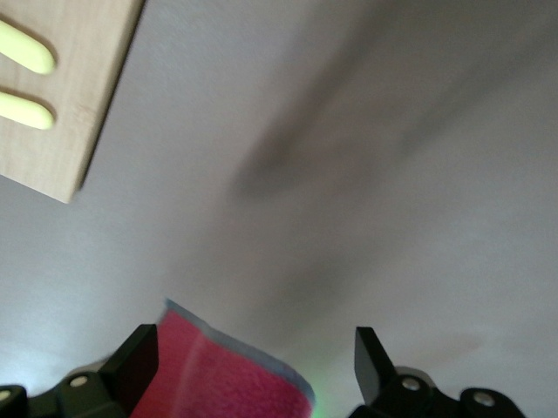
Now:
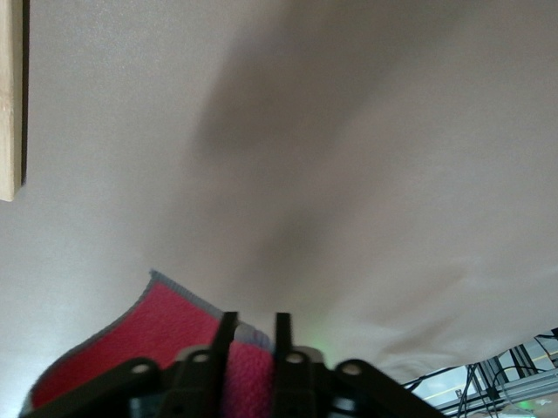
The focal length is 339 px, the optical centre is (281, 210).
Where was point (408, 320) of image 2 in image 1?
hidden
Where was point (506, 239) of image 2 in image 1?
[532, 315]
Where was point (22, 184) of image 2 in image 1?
[79, 189]
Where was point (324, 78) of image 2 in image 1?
[379, 138]
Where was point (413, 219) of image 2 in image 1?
[440, 280]
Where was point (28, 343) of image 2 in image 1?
[38, 338]
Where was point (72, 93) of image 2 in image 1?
[147, 117]
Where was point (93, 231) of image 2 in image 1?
[130, 241]
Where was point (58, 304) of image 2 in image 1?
[78, 305]
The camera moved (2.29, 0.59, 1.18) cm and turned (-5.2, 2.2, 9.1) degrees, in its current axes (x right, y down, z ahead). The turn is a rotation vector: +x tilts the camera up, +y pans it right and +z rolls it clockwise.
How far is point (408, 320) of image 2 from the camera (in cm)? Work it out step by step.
In image 1: hidden, so can't triangulate
Estimated depth ≈ 55.9 cm
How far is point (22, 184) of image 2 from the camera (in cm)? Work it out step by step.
In image 1: (79, 189)
Lens distortion: small
Without the rotation = (79, 189) rotated by (5.2, -2.2, -9.1) degrees = (57, 192)
Disparity in x = 57 − 22 = 35 px
Pixels from centre = 57 − 281 = -224 px
Depth = (focal length × move right − pixels from centre × move ahead) / disparity = (339 × 2.29 − (-224) × 1.18) / 35 = (776.31 − (-264.32)) / 35 = 1040.63 / 35 = 29.7 cm
